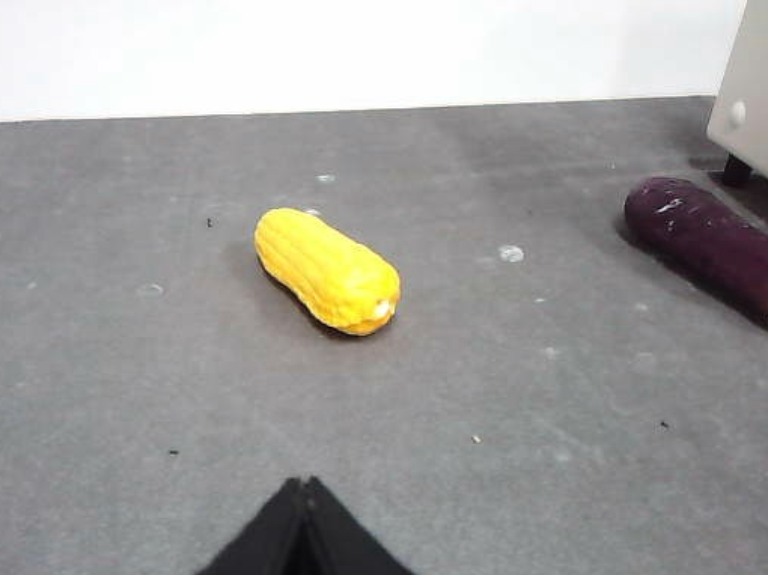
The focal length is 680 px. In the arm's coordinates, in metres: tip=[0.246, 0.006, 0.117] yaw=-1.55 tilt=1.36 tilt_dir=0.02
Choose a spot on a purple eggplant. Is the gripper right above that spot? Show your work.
Purple eggplant: at (705, 241)
Going straight down, the gripper lands: below the image
Error right in the image ≈ 0.230 m
Error up in the image ≈ 0.282 m
Image right, in the arm's axes = (cos(yaw), sin(yaw)) = (cos(-1.55), sin(-1.55)) = (0.021, -1.000)
Image up, in the arm's axes = (-sin(yaw), cos(yaw)) = (1.000, 0.021)
Move = error right · image right + error up · image up = 0.230 · (0.021, -1.000) + 0.282 · (1.000, 0.021) = (0.287, -0.224) m
New position = tip + move = (0.246, 0.006) + (0.287, -0.224) = (0.533, -0.218) m
Length of the move = √(0.287² + (-0.224)²) = 0.364 m
Lined up (within 0.02 m)? 0.364 ≥ 0.02, so no
